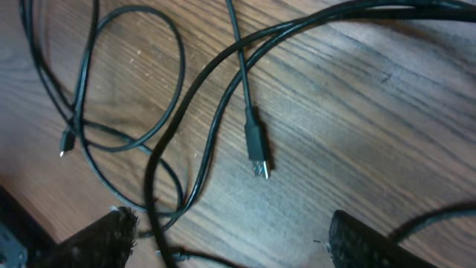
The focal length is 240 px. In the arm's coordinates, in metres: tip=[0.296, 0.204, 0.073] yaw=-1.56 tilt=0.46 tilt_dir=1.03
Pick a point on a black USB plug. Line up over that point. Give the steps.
Black USB plug: at (256, 142)
Spot straight below the gripper: (281, 162)
Offset right in the image ≈ -0.015 m
Offset up in the image ≈ 0.015 m
Image right, in the arm's axes = (cos(yaw), sin(yaw)) = (cos(-1.56), sin(-1.56)) = (0.011, -1.000)
Image up, in the arm's axes = (-sin(yaw), cos(yaw)) = (1.000, 0.011)
Move = offset right × image right + offset up × image up = -0.015 × (0.011, -1.000) + 0.015 × (1.000, 0.011) = (0.015, 0.015) m
New position = tip + move = (0.296, 0.204) + (0.015, 0.015) = (0.311, 0.219) m
Distance to move = √(0.015² + 0.015²) = 0.021 m
Lined up already (within 0.02 m)? 0.021 ≥ 0.02, so no
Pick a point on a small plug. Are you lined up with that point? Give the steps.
Small plug: at (68, 138)
Spot straight below the gripper: (281, 162)
Offset right in the image ≈ -0.225 m
Offset up in the image ≈ -0.003 m
Image right, in the arm's axes = (cos(yaw), sin(yaw)) = (cos(-1.56), sin(-1.56)) = (0.011, -1.000)
Image up, in the arm's axes = (-sin(yaw), cos(yaw)) = (1.000, 0.011)
Move = offset right × image right + offset up × image up = -0.225 × (0.011, -1.000) + (-0.003) × (1.000, 0.011) = (-0.005, 0.225) m
New position = tip + move = (0.296, 0.204) + (-0.005, 0.225) = (0.291, 0.429) m
Distance to move = √((-0.005)² + 0.225²) = 0.225 m
Lined up (within 0.02 m)? 0.225 ≥ 0.02, so no
